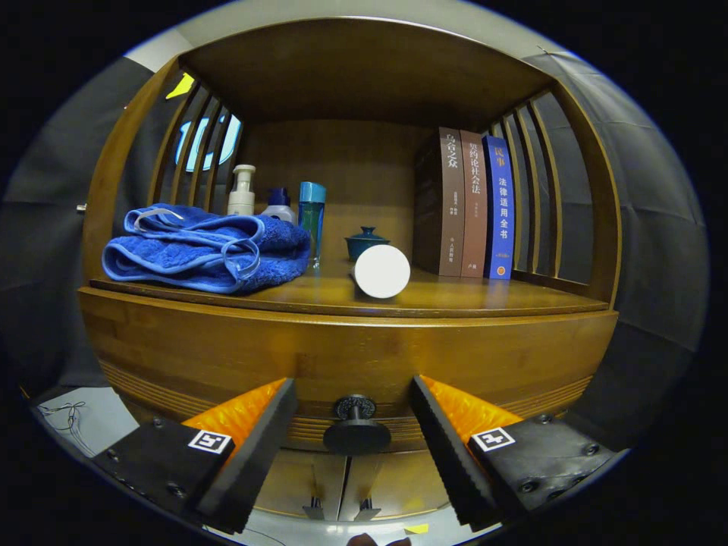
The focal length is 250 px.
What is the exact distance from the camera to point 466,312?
0.149 meters

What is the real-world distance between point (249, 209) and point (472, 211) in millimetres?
339

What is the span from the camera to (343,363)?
132 mm

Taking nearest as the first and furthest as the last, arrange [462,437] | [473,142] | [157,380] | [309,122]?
[462,437] < [157,380] < [473,142] < [309,122]

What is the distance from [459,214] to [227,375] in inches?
13.79

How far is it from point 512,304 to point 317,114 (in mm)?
536

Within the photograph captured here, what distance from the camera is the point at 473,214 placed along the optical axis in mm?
333

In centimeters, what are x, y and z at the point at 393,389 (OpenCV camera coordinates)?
(1.8, 8.1, 13.5)

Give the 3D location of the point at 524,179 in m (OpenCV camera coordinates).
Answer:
(0.272, -0.184, 0.327)

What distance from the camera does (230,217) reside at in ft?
0.586

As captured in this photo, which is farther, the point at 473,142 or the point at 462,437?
the point at 473,142

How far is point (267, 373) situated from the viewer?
129mm

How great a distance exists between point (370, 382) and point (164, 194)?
1.179 ft

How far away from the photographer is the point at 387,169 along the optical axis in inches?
18.75

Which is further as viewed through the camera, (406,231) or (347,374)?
(406,231)

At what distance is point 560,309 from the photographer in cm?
15.6

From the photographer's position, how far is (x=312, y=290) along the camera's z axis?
0.185 meters
